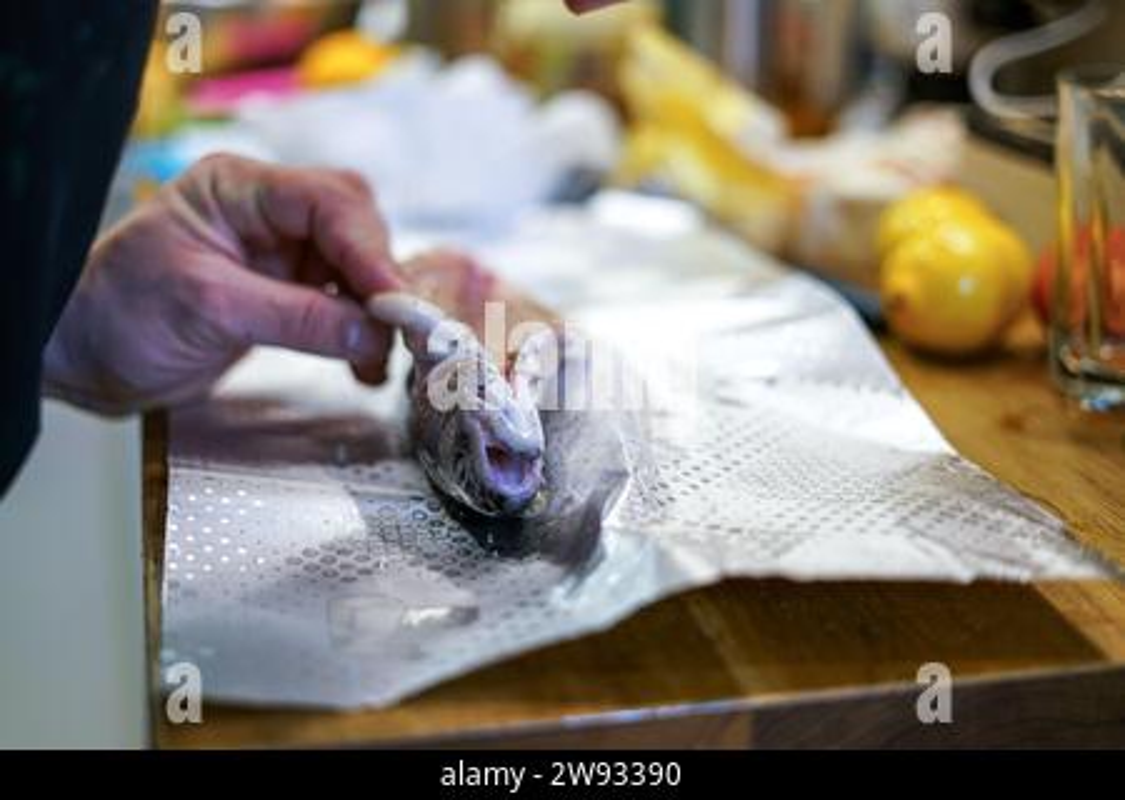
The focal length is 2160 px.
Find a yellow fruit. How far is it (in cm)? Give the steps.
Position in the image: (951, 288)
Endpoints: (891, 326), (1011, 253)
Apparent size = √((1011 - 891)² + (326 - 253)²) = 140 px
True size ≈ 6.8 cm
Depth = focal length · true size / apparent size = 2160 · 6.8 / 140 = 104.9 cm
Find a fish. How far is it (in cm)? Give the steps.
Position in the image: (466, 411)
Endpoints: (403, 293), (521, 513)
Apparent size = √((521 - 403)² + (513 - 293)²) = 250 px
True size ≈ 9.7 cm
Depth = focal length · true size / apparent size = 2160 · 9.7 / 250 = 83.8 cm
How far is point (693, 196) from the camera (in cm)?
134.8
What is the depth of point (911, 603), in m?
0.806
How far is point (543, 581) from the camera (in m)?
0.787
